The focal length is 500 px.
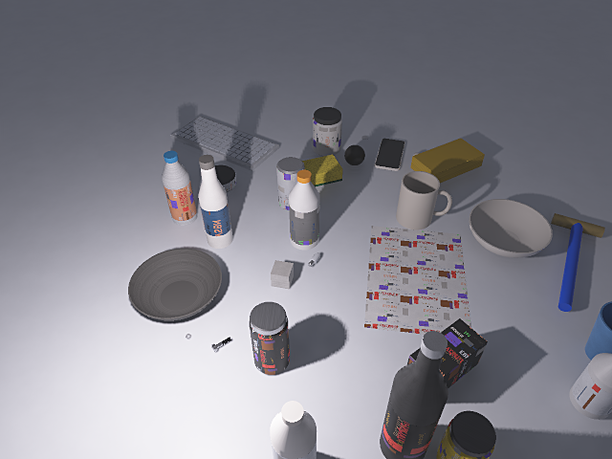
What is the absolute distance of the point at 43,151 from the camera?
1.426 metres

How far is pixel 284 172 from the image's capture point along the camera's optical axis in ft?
3.790

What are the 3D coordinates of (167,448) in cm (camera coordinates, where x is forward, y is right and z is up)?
(81.4, -22.7, -36.0)

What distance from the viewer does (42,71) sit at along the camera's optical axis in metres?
1.789

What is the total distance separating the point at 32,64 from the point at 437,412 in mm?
1867

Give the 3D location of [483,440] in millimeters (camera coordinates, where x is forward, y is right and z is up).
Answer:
(711, 254, -302)

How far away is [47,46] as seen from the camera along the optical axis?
6.370 feet

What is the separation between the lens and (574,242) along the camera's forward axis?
111.9 centimetres

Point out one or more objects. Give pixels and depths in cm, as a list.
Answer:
- jar (468,437): 71.4 cm
- cube (282,274): 103.3 cm
- bottle (178,190): 112.6 cm
- ball (355,155): 133.1 cm

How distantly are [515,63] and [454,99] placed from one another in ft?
1.266

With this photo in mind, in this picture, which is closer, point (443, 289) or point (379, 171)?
point (443, 289)

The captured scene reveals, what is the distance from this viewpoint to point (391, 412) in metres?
0.714

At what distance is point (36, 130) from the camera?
1.506 metres

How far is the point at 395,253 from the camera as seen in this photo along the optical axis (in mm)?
1129

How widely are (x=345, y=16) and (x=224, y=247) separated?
144.1 centimetres

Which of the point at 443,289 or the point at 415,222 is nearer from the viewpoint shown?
the point at 443,289

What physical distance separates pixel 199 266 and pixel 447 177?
68.6 centimetres

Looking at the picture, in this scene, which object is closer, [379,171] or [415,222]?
[415,222]
